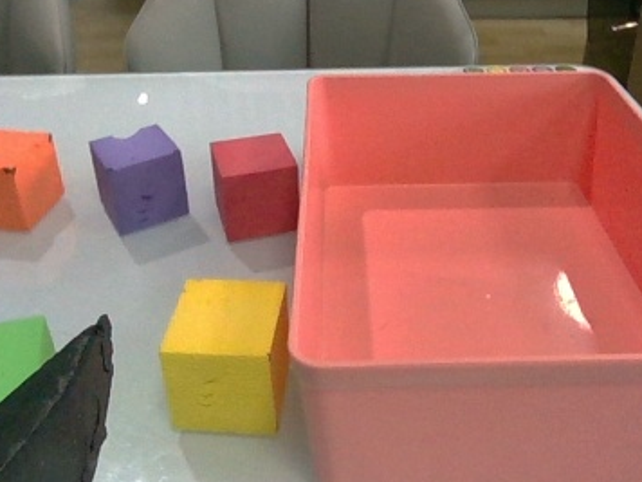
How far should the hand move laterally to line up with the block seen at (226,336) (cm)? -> 6.0 cm to the left or so.
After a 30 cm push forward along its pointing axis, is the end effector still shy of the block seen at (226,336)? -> no
